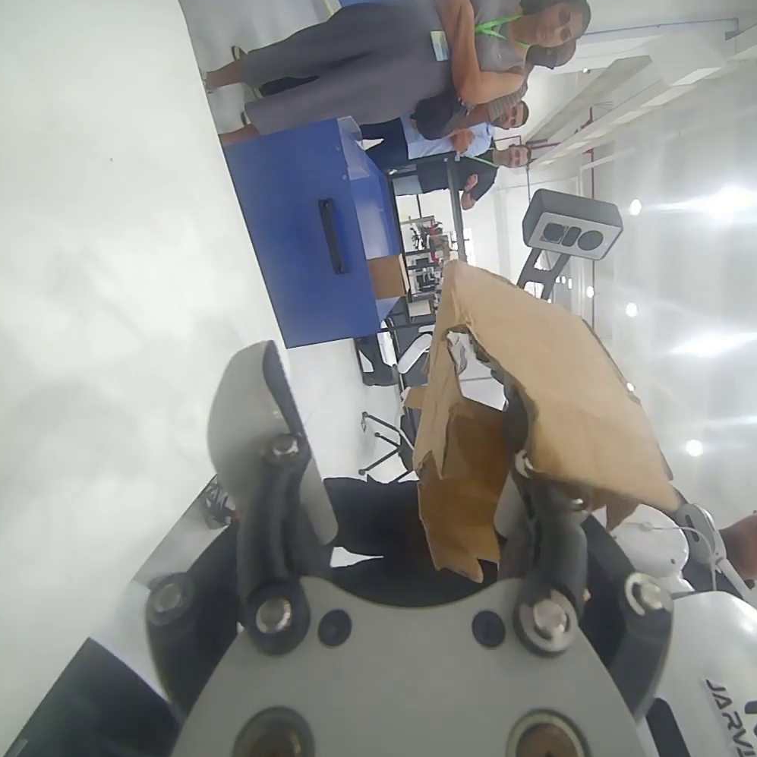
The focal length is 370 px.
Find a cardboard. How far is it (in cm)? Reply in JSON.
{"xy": [387, 272], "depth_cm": 76.9}
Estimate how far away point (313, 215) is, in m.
0.687
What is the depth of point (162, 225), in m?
0.391
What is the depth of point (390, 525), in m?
0.954
